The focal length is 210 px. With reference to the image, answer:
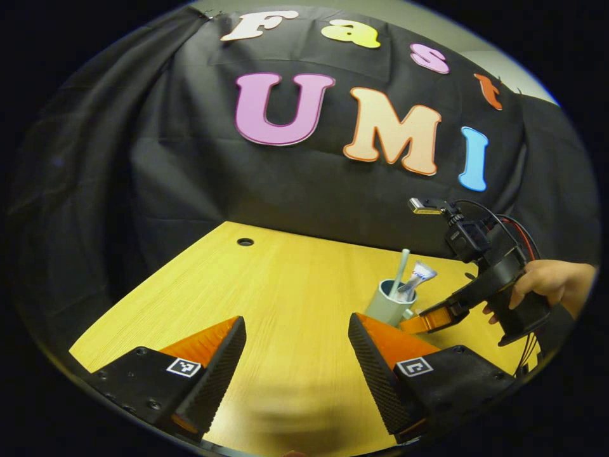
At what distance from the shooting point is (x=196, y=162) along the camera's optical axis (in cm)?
57.7

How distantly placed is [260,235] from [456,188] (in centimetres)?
74.7

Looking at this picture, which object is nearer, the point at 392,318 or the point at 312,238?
the point at 392,318

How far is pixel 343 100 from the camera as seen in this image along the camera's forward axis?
1.654 ft

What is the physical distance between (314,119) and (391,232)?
505 millimetres

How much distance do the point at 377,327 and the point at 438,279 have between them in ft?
1.91

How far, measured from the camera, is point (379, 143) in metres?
0.56

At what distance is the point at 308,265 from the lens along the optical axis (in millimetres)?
525

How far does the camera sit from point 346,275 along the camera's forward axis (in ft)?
1.67

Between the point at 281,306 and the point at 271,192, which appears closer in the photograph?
the point at 281,306

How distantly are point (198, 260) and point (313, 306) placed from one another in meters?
0.30

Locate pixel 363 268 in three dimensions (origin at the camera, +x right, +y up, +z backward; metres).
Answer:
(0.170, -0.129, -0.558)

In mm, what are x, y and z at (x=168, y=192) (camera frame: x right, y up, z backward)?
(-473, 145, -584)

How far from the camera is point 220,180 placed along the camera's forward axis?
61.8cm

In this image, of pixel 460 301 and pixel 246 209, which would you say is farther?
pixel 246 209

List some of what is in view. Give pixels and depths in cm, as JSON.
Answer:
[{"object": "cup", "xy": [387, 306], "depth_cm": 30.3}]

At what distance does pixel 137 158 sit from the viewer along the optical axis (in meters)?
0.51

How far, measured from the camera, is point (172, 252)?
68.1 centimetres
